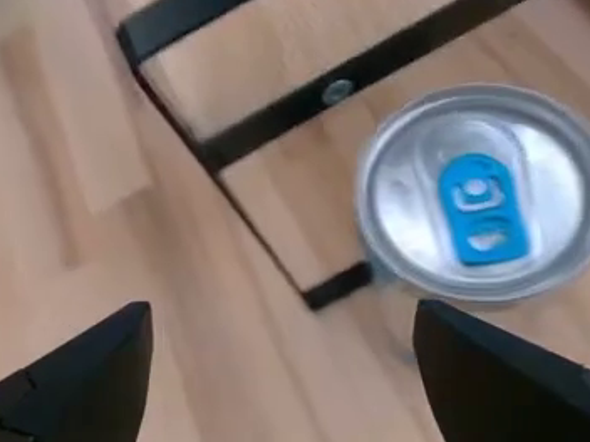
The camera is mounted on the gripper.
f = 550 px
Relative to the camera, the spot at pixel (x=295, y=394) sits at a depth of 24 cm.
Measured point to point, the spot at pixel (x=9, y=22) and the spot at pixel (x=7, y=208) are 16 cm apart.
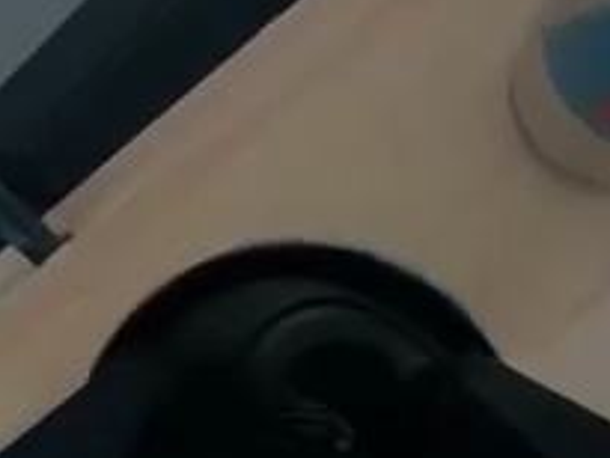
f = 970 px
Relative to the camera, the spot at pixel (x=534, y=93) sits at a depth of 23 cm.
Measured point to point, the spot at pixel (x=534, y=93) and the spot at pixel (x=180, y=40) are 57 cm apart.
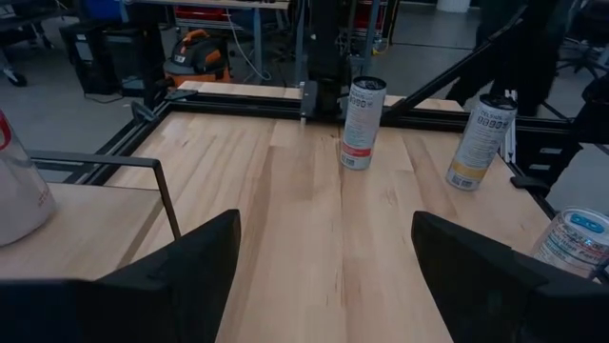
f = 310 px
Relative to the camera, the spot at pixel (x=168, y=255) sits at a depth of 7 cm.
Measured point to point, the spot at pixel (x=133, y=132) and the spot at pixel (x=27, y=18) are 366 cm apart.
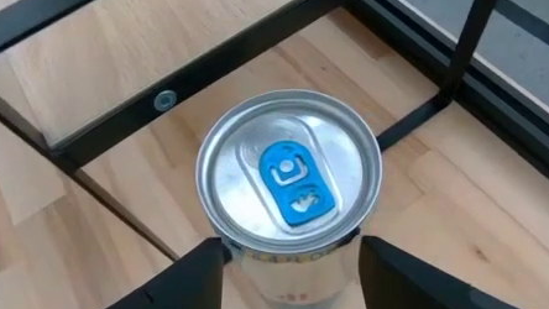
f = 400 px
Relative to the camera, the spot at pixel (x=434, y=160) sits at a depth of 26 cm.
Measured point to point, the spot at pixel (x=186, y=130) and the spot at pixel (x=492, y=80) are 21 cm apart.
